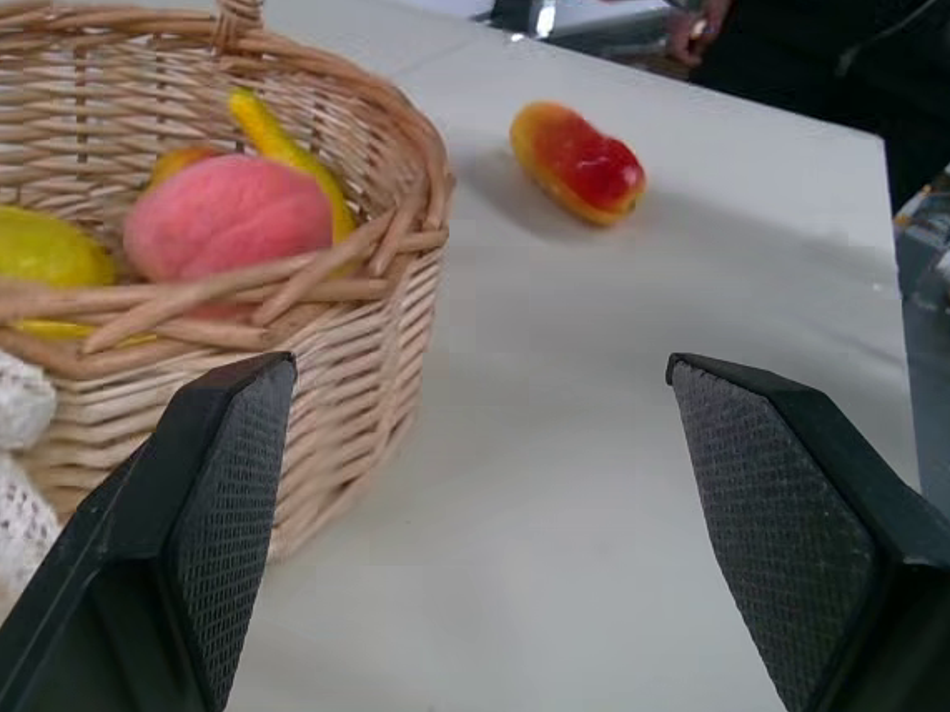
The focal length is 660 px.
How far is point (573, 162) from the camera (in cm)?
37.6
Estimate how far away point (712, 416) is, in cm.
9.1
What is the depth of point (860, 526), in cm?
6.0
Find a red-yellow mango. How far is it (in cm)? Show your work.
Pixel: (576, 160)
Edges: (551, 197), (596, 129)
Size in the image = sqrt((596 - 551)^2 + (197 - 129)^2) = 82 px
Real size ≈ 4.7 cm
Distance from the camera = focal length * real size / size in the image = 660 * 4.7 / 82 = 37.8 cm
